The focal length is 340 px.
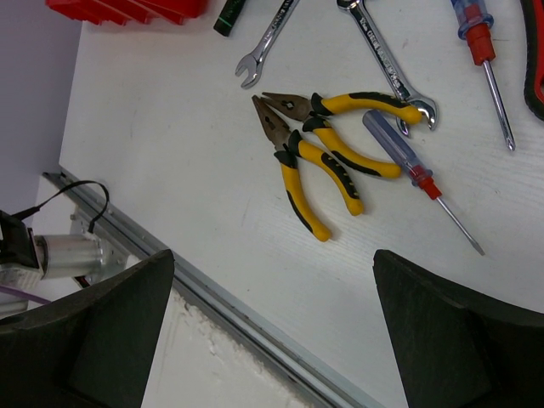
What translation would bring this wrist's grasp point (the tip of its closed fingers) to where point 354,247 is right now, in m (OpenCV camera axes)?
(0.066, 0.010, 0.122)

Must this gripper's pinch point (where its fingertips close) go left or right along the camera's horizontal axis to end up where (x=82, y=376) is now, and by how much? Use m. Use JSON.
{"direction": "left", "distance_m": 0.044}

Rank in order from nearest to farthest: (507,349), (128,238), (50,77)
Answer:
(507,349) → (128,238) → (50,77)

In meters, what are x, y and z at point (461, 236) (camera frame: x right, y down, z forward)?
(0.125, 0.020, 0.224)

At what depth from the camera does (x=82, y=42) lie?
2.040 ft

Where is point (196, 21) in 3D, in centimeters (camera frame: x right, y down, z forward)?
(-9.8, -22.8, 40.9)

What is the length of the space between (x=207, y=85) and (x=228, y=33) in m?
0.06

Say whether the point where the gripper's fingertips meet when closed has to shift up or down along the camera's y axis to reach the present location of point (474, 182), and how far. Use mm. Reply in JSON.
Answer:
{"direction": "up", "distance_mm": 39}

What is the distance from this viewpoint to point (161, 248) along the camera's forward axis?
0.44m

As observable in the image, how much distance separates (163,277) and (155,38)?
0.44 meters

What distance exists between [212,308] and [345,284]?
0.17 metres

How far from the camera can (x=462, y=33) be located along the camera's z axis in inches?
8.51

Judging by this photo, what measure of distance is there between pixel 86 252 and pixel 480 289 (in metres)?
0.50

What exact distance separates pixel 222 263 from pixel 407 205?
8.18 inches

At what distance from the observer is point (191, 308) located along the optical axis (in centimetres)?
38.9

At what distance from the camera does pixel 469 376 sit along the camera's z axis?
3.00 inches

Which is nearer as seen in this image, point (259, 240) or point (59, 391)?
point (59, 391)

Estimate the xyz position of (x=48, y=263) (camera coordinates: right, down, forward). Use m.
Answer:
(-0.316, 0.079, 0.460)

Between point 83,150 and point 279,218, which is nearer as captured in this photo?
point 279,218

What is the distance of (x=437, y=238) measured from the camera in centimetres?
23.3

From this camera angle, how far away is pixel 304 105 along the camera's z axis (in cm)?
29.2

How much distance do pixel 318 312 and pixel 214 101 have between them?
25.5cm

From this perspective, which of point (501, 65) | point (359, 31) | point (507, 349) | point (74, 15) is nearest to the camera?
point (507, 349)

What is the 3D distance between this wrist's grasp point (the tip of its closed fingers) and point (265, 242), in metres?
0.18

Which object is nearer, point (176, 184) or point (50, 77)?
point (176, 184)

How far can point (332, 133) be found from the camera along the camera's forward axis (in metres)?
0.28

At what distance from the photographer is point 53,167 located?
710mm
